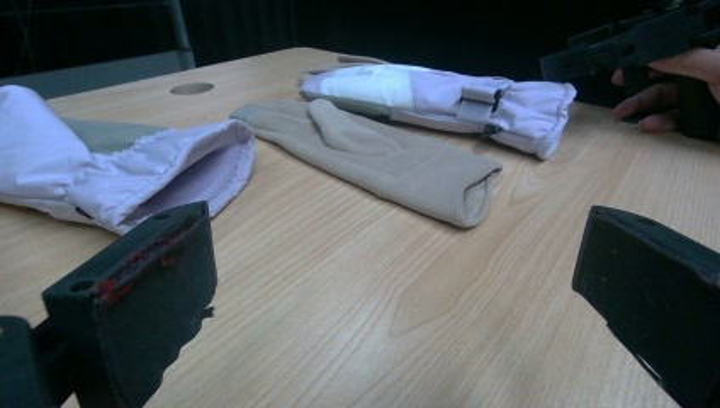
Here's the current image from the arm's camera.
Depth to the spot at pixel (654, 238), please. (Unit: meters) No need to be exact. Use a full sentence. In camera coordinates, the spot at pixel (654, 238) has a depth of 0.07 m.
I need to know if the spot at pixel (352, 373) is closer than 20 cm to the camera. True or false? true
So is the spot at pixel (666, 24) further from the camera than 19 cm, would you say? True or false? true
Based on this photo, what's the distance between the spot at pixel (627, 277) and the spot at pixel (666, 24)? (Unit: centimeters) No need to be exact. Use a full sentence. From the spot at pixel (627, 277) to the spot at pixel (666, 24) it is 30 cm.
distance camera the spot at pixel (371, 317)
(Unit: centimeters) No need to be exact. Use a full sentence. The camera is separated from the spot at pixel (371, 317) by 16 cm.
